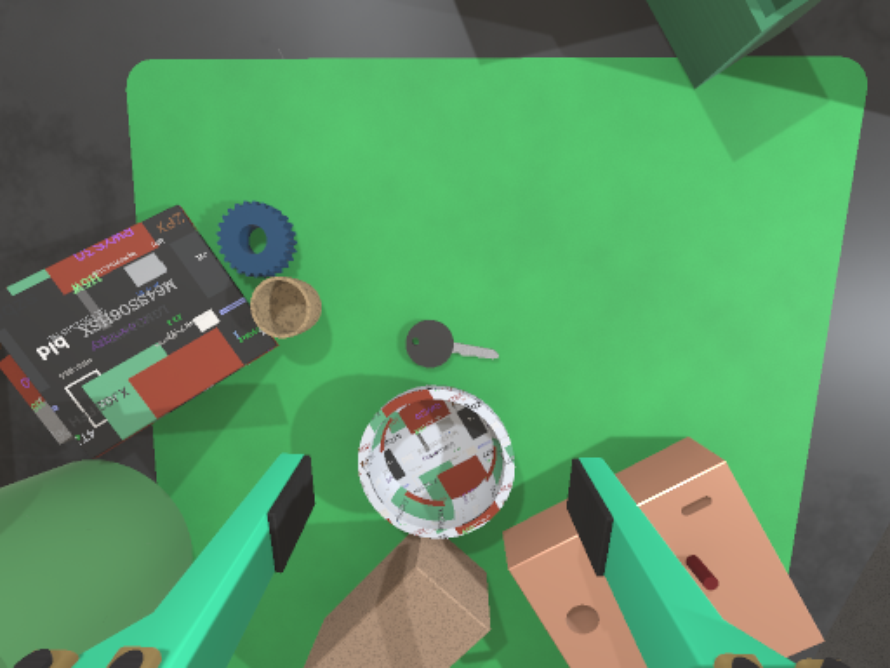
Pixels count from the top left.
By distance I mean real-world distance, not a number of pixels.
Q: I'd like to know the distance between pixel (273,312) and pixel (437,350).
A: 9.0 centimeters
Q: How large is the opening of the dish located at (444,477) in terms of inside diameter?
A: 6.8 centimeters
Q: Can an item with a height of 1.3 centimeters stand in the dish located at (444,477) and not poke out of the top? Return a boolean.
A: true
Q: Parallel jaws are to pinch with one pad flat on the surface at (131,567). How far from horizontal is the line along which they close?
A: 5 deg
